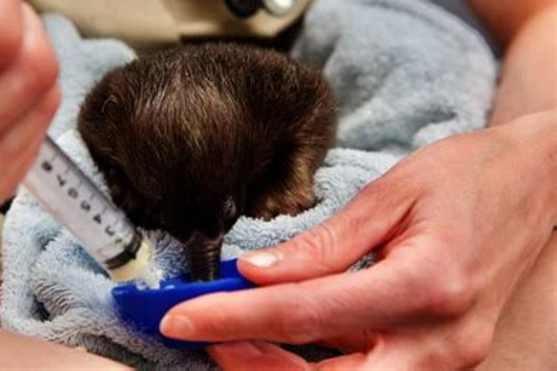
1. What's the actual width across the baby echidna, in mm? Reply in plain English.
My estimate is 101 mm.
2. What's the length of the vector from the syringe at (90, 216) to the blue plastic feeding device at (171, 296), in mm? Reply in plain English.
Estimated: 41 mm.
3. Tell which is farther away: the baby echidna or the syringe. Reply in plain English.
The baby echidna, it's more distant.
